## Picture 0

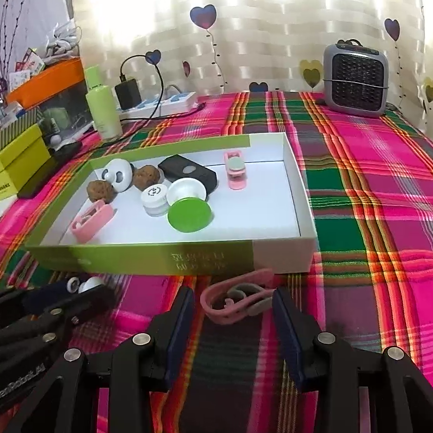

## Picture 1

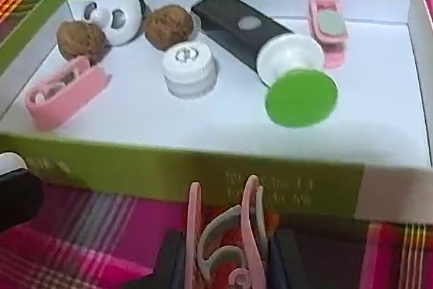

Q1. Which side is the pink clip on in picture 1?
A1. left

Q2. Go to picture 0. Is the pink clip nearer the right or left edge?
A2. left

